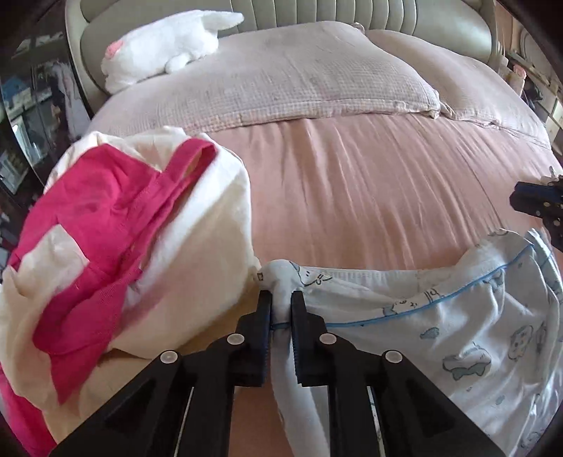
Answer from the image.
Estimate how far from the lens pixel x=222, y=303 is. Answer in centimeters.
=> 13 centimeters
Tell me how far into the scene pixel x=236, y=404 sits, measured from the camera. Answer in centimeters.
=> 11 centimeters
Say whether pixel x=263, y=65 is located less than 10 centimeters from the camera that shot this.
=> no
